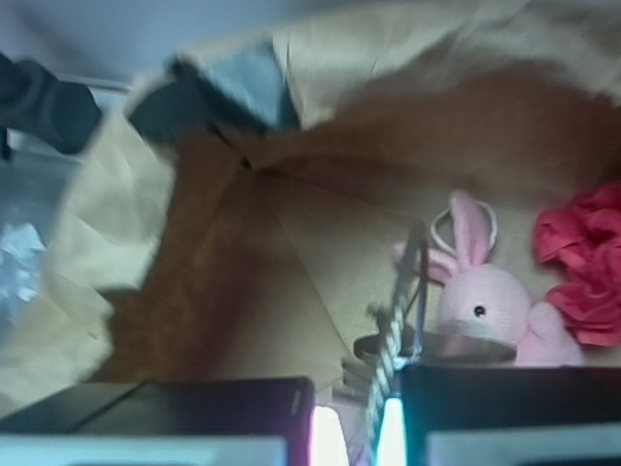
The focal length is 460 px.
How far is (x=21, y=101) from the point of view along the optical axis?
245 mm

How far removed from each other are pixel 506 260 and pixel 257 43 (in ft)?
0.450

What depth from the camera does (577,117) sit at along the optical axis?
0.498ft

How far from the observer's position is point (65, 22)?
0.782 ft

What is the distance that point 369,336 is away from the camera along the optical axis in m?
0.197

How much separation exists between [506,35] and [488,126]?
63 millimetres

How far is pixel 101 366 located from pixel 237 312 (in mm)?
111

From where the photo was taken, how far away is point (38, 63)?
0.817 feet

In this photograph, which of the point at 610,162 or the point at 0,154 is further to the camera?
the point at 0,154

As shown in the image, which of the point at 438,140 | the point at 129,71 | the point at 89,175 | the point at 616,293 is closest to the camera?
the point at 89,175

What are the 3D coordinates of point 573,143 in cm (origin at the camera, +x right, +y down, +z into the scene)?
(9.8, -3.4, 16.4)

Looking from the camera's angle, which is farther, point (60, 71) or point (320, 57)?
point (60, 71)

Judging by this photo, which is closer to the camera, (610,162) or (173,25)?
(610,162)

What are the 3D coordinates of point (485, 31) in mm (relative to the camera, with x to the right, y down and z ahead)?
(44, -51, 112)

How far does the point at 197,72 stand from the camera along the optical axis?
0.110 meters

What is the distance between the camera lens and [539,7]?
112 millimetres

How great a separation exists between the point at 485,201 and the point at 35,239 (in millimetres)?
259

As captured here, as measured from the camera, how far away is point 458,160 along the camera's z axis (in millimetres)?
191

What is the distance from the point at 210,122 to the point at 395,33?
0.166ft

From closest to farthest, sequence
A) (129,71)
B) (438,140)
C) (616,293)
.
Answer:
(616,293) → (438,140) → (129,71)

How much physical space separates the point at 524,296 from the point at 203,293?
139 millimetres

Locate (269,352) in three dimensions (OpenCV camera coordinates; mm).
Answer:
(-19, 54, 205)

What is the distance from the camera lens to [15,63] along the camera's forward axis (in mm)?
240
